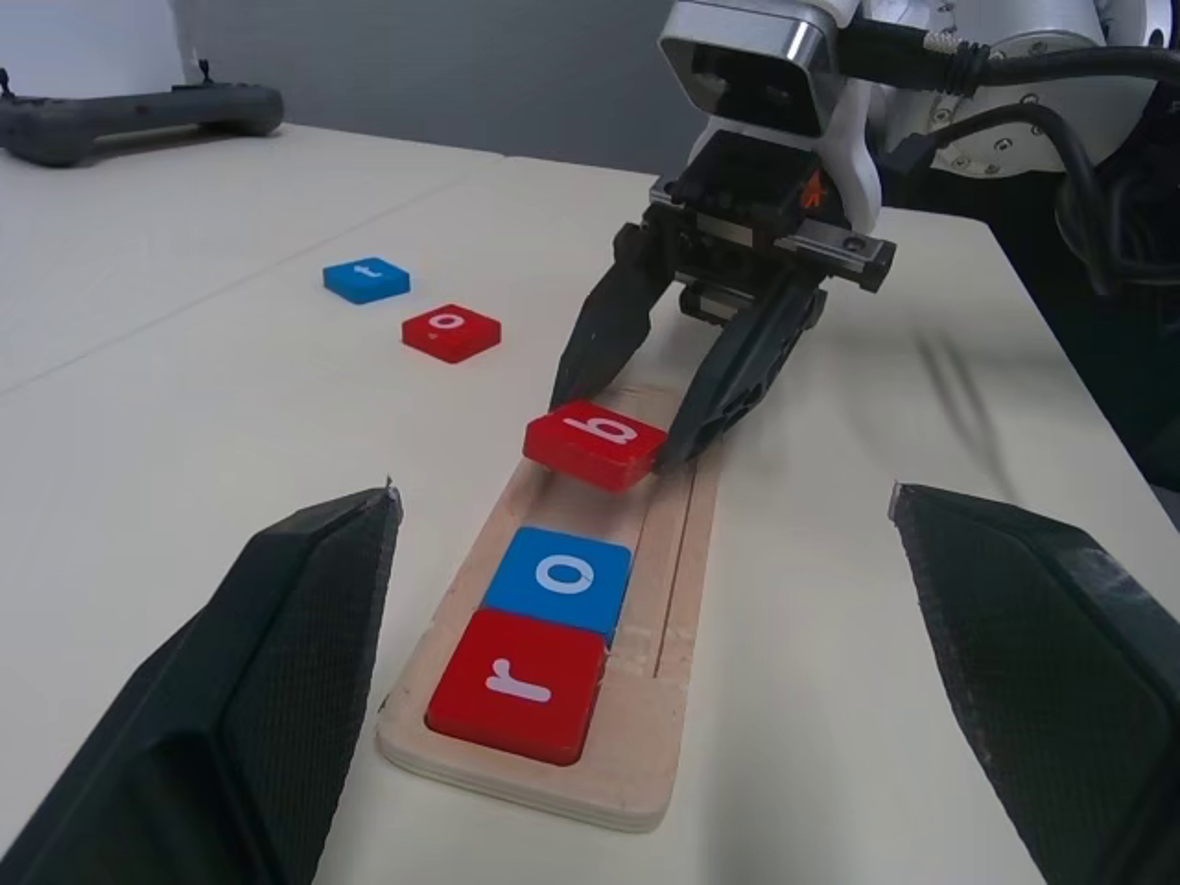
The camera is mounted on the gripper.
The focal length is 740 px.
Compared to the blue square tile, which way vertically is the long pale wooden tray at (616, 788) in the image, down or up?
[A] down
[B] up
A
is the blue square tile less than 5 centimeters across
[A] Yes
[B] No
A
